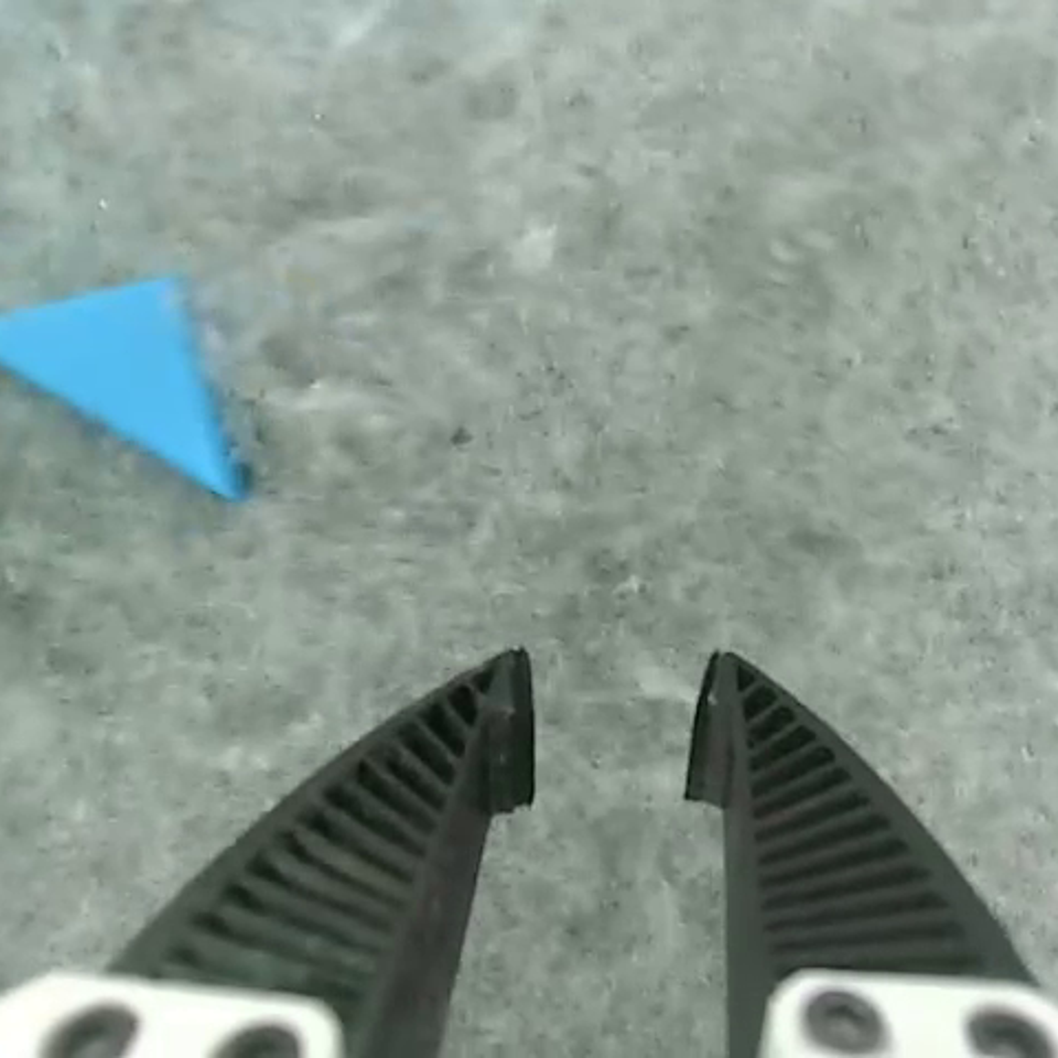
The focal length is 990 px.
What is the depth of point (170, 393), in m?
0.15
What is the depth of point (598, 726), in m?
0.16
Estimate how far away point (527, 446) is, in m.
0.17
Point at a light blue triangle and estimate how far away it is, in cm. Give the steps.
Position in the image: (115, 375)
Edges: (92, 417), (173, 280)
Size in the image = √((173 − 92)² + (417 − 280)²) = 159 px
True size ≈ 2.3 cm
Depth = focal length × true size ÷ size in the image = 990 × 2.3 ÷ 159 = 14.3 cm
